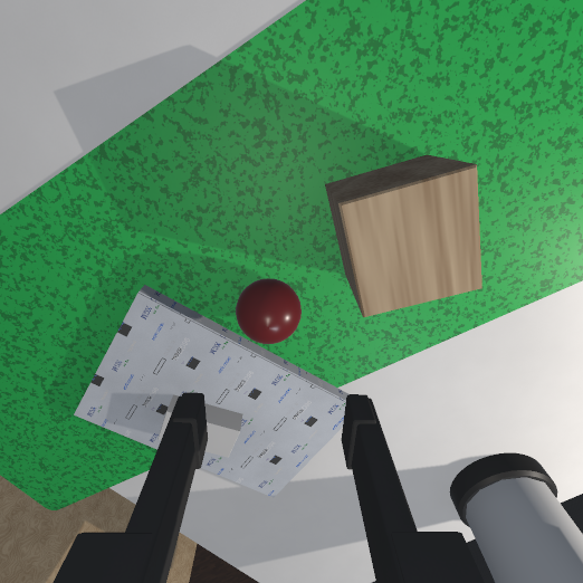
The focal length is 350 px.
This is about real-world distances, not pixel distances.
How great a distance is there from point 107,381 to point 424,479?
299 mm

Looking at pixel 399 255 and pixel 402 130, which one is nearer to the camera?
pixel 399 255

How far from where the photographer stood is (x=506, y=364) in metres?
0.280

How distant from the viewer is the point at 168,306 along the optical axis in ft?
0.784

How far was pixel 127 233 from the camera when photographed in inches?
9.00

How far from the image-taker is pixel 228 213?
0.224m

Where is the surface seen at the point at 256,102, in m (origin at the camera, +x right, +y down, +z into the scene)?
(-0.020, -0.106, 0.199)

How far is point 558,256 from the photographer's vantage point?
0.241 metres

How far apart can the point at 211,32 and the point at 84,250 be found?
152mm

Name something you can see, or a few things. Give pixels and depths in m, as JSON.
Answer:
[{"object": "cube", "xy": [409, 232], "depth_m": 0.168}, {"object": "block", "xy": [218, 428], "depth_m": 0.260}, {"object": "ball", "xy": [268, 311], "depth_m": 0.209}, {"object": "book", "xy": [228, 378], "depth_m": 0.264}]

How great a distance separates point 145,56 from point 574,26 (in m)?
0.226

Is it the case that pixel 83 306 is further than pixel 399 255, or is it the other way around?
pixel 83 306

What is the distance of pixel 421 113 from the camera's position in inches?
7.98

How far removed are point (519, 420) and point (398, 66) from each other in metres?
0.296

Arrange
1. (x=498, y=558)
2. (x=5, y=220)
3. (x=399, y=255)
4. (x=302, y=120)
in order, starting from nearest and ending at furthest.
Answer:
1. (x=399, y=255)
2. (x=302, y=120)
3. (x=5, y=220)
4. (x=498, y=558)

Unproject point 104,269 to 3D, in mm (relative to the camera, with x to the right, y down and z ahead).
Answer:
(-127, -15, 239)

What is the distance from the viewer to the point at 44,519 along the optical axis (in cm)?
49.4

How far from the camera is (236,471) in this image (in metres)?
0.308
